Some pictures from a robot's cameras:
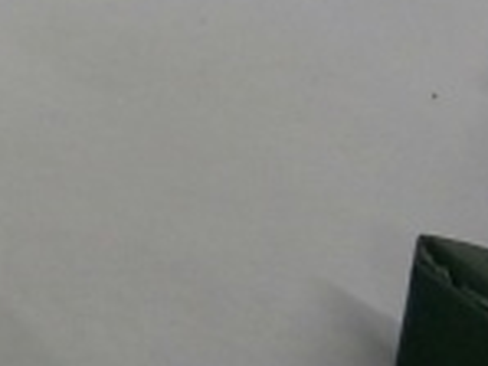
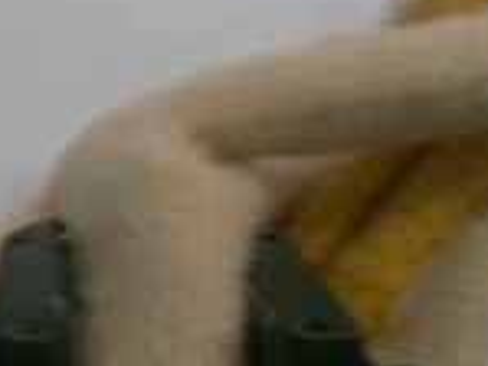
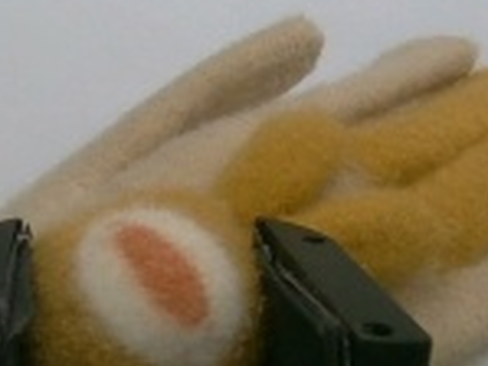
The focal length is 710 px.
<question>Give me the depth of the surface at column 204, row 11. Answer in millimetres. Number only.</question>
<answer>329</answer>
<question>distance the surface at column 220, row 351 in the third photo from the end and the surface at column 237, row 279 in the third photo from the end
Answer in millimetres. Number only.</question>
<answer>12</answer>
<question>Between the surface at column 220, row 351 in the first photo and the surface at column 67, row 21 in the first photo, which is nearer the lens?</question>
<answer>surface at column 220, row 351 in the first photo</answer>
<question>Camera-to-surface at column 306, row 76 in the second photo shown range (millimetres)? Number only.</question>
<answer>103</answer>
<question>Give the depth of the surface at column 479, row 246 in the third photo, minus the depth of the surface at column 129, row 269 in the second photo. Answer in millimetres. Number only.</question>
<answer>37</answer>
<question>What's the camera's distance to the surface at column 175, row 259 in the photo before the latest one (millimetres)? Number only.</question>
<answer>89</answer>
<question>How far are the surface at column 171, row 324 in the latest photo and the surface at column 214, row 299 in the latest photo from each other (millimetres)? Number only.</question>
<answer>7</answer>
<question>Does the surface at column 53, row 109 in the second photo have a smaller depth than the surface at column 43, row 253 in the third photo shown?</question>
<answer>no</answer>
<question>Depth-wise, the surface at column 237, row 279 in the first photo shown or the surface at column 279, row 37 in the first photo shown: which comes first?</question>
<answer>surface at column 237, row 279 in the first photo shown</answer>
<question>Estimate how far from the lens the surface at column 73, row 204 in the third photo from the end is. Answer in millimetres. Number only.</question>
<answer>115</answer>
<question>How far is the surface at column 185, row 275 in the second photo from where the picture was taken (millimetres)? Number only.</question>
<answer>88</answer>
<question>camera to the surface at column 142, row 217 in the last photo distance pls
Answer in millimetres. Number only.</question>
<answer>98</answer>
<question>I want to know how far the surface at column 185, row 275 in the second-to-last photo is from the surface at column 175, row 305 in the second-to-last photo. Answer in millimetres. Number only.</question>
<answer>4</answer>
